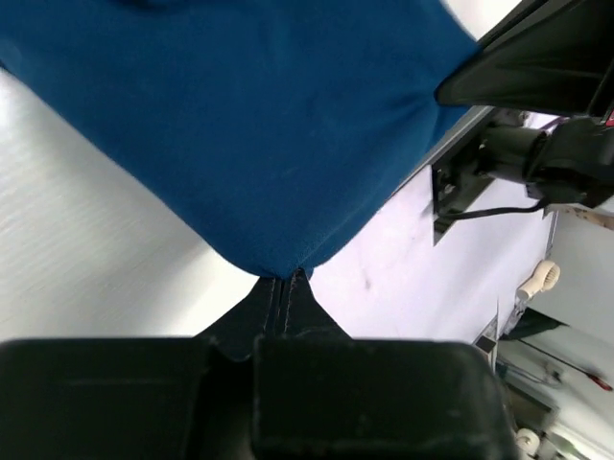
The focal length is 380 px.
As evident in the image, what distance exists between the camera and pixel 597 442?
8.389 feet

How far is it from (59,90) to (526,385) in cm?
328.9

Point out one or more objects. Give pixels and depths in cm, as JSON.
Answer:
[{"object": "cloth", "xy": [260, 134], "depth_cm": 20.6}]

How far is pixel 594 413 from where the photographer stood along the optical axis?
2473 mm

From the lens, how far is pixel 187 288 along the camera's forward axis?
0.257 m

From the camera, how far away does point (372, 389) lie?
3.2 centimetres

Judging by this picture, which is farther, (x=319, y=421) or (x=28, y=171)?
(x=28, y=171)

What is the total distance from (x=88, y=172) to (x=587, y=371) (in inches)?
120.18

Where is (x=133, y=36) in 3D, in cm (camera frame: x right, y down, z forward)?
(-7.6, -9.1, 17.2)

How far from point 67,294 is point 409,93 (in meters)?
0.225

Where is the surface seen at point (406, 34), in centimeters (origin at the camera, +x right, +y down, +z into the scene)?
(6.0, -11.2, 20.9)

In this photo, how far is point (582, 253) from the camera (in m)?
0.849

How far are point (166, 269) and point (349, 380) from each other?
22.8cm

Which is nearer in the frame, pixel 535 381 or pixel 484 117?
pixel 484 117

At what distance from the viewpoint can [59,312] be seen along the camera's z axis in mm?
207

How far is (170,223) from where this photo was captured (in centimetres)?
23.2

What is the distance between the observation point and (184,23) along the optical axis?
18.2 cm

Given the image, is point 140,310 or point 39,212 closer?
point 39,212
